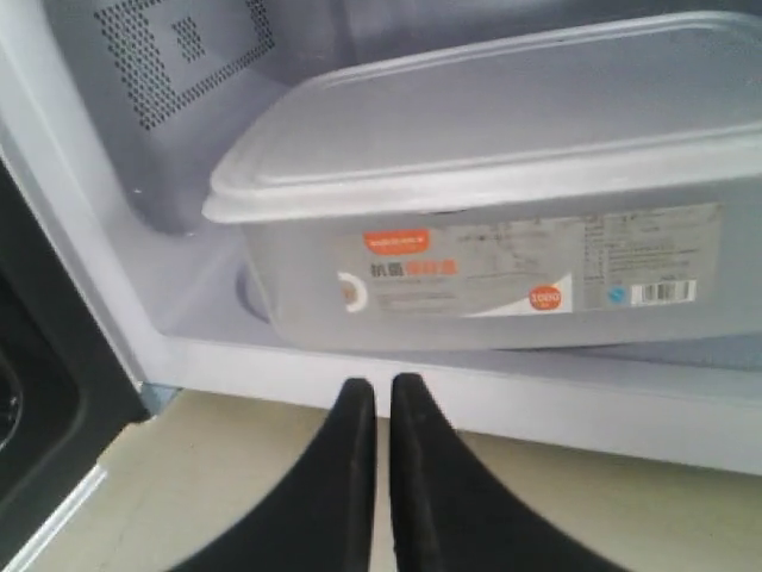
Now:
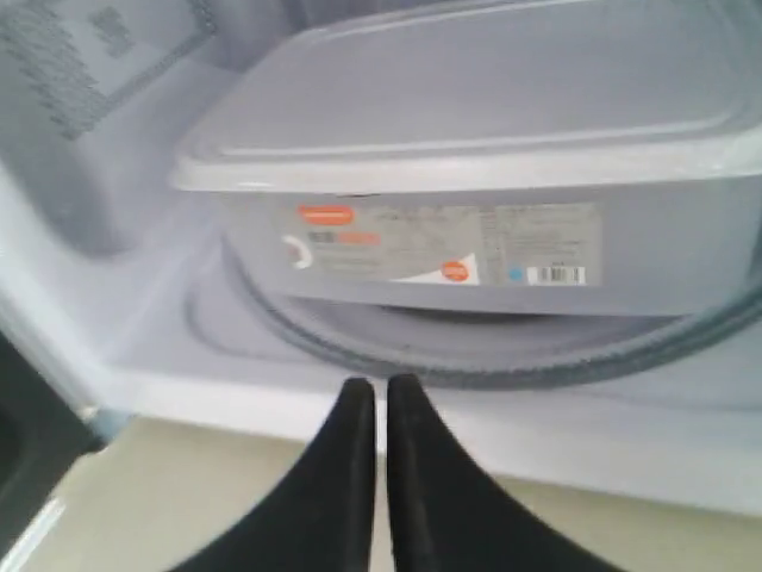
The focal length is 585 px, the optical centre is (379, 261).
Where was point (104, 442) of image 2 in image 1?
[149, 414]
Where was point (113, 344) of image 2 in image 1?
[171, 314]
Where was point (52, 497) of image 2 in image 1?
[97, 463]
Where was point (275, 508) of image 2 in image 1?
on the gripper
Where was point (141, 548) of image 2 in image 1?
[184, 515]
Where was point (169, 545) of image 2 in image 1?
[212, 512]
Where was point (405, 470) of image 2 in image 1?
on the gripper
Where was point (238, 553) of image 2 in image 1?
on the gripper
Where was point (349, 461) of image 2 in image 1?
on the gripper
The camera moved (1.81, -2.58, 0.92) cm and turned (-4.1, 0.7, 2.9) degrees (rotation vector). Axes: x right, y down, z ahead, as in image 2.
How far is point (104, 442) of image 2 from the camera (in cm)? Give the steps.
Match in image 1: (149, 414)
Lens distortion: small
With the camera's turn undone = (149, 414) rotated by (4.1, -0.7, -2.9) degrees = (152, 382)
Parallax in y = 382 - 442 = -60 px
Pixels from centre = 382 - 261 = 121 px
Depth = (focal length * move down - pixels from centre * move ahead) / parallax = (585 * (-2.58) - 121 * 0.92) / (-60) = (-1509.3 - 111.32) / (-60) = -1620.62 / (-60) = 27.0 cm
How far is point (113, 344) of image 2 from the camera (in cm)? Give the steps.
Match in image 1: (171, 314)
Lens distortion: small
With the camera's turn undone = (171, 314) rotated by (4.1, -0.7, -2.9) degrees = (166, 283)
Parallax in y = 283 - 344 = -61 px
Pixels from centre = 283 - 261 = 22 px
Depth = (focal length * move down - pixels from centre * move ahead) / parallax = (585 * (-2.58) - 22 * 0.92) / (-61) = (-1509.3 - 20.24) / (-61) = -1529.54 / (-61) = 25.1 cm
